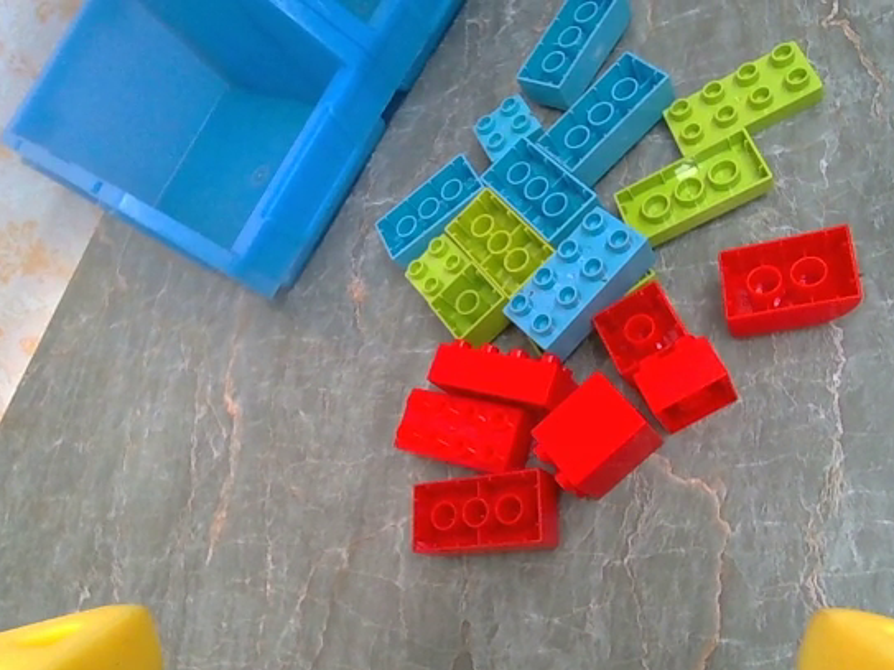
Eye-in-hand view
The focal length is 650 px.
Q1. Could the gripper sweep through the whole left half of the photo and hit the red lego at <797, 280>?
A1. No.

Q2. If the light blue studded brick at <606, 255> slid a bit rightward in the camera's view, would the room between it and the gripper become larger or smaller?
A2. Larger.

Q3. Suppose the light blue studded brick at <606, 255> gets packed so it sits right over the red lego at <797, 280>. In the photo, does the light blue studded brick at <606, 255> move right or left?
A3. Right.

